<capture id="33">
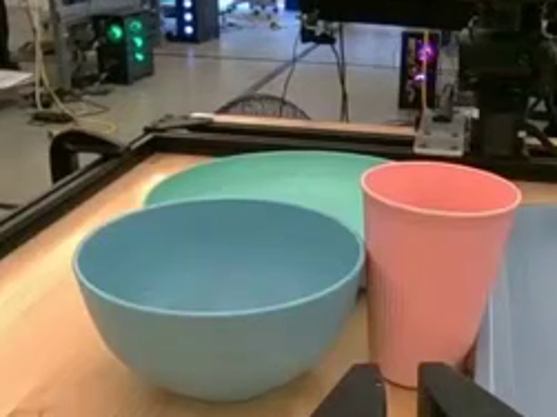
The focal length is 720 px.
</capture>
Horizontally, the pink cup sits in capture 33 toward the right.
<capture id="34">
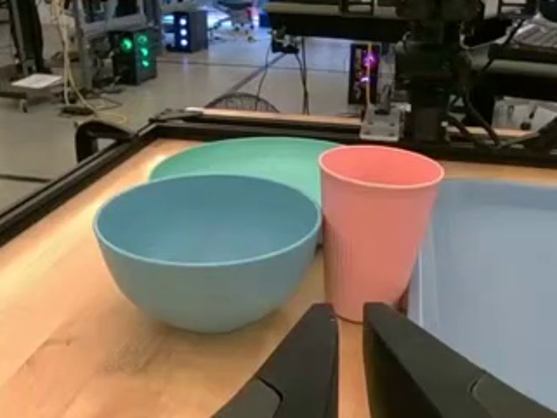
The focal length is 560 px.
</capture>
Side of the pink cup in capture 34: right.
